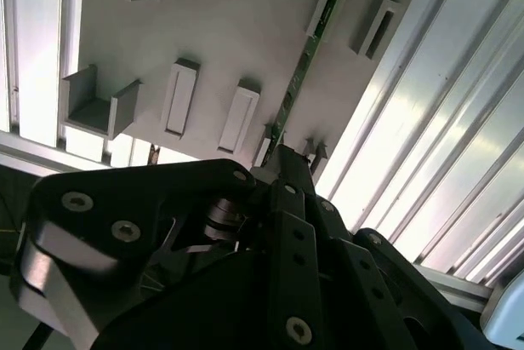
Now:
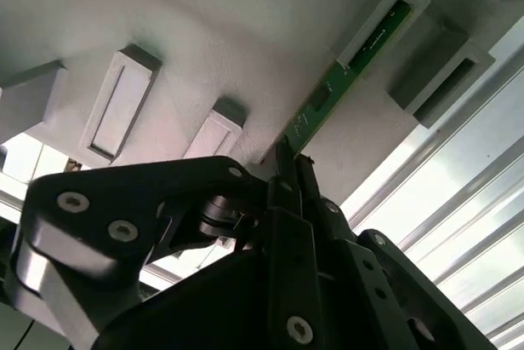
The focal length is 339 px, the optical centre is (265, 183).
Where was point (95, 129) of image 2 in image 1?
[167, 118]
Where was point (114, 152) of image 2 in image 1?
[181, 131]
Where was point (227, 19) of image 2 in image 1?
[235, 26]
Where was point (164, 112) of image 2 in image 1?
[208, 97]
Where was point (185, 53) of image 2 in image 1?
[214, 54]
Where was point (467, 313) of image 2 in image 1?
[468, 208]
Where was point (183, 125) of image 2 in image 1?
[221, 102]
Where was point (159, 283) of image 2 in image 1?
hidden
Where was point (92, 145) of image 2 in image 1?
[166, 129]
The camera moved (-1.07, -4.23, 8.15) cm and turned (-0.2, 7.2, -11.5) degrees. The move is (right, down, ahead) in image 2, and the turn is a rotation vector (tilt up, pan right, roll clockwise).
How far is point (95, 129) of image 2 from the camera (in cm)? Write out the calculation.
In image 1: (167, 118)
Lens distortion: small
With the camera's turn undone = (167, 118) rotated by (0.2, -7.2, 11.5) degrees = (135, 91)
Shift in x = 135 - 95 = 40 px
Pixels from centre = 135 - 265 = -130 px
Depth = (focal length * move right - pixels from centre * move ahead) / shift = (339 * (-1.07) - (-130) * 8.15) / 40 = (-362.73 - (-1059.5)) / 40 = 696.77 / 40 = 17.4 cm
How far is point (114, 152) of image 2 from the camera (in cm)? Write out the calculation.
In image 1: (181, 131)
Lens distortion: small
With the camera's turn undone = (181, 131) rotated by (0.2, -7.2, 11.5) degrees = (147, 107)
Shift in y = 107 - 152 = -45 px
Pixels from centre = 107 - 183 = -76 px
Depth = (focal length * move down - pixels from centre * move ahead) / shift = (339 * (-4.23) - (-76) * 8.15) / (-45) = (-1433.97 - (-619.4)) / (-45) = -814.57 / (-45) = 18.1 cm
